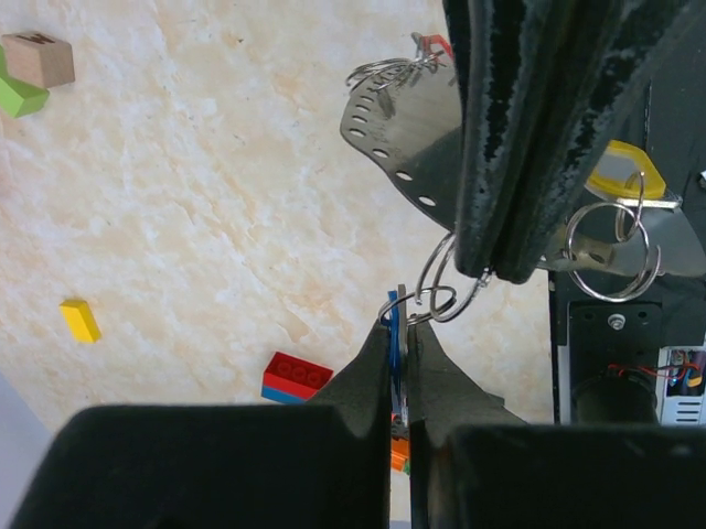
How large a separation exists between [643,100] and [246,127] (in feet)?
0.93

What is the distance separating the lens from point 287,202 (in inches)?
15.93

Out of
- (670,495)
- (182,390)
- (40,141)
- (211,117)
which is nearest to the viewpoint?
(670,495)

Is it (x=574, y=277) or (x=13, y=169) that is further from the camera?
(x=13, y=169)

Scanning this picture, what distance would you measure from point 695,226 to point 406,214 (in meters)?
0.21

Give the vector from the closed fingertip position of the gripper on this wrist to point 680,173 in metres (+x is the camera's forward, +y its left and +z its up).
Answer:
(0.145, -0.201, 0.080)

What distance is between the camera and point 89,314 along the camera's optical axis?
557mm

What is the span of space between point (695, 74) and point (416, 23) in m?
0.17

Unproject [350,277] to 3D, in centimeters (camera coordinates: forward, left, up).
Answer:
(42.7, 0.1, -1.1)

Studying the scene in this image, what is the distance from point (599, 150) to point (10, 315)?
70.3 cm

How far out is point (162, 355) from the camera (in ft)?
1.85

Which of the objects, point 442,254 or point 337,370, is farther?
point 337,370

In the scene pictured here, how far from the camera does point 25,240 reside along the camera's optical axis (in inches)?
20.61

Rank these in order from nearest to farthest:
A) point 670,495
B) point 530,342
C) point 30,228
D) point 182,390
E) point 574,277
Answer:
point 670,495 < point 574,277 < point 530,342 < point 30,228 < point 182,390

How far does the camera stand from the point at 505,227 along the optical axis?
0.07 metres

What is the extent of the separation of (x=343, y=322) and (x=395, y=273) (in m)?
0.08

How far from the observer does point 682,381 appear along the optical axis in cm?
37.9

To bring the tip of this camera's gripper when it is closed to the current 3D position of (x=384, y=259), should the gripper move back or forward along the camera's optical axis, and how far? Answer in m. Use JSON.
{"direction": "forward", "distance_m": 0.259}

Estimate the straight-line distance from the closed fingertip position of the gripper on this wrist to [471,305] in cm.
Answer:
27.3

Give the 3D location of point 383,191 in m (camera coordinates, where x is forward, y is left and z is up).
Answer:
(0.374, -0.025, 0.057)

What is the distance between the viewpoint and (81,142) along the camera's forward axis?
436 mm

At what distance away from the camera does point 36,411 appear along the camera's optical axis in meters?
0.71

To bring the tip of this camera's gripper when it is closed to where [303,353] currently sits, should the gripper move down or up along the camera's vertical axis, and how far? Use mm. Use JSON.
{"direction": "down", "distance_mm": 71}

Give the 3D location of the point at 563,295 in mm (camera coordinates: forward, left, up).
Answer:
(375, -172, -26)

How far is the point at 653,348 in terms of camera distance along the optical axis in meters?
0.37

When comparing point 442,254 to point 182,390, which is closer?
point 442,254

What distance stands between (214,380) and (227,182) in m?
0.26
